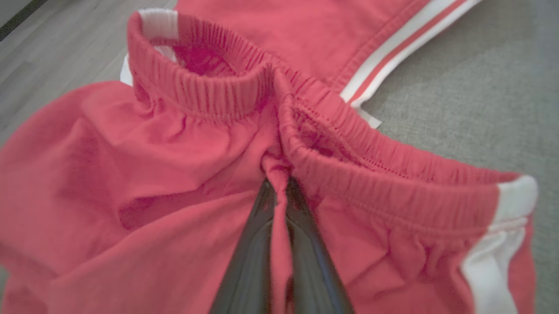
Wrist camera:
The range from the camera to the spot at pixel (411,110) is 122 millimetres.
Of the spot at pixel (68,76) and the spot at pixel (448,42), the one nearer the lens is the spot at pixel (448,42).
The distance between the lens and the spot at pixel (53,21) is 1031 millimetres.
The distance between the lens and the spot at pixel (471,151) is 107 millimetres.
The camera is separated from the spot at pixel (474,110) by 115 millimetres.
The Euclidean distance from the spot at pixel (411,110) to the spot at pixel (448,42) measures 65 millimetres.
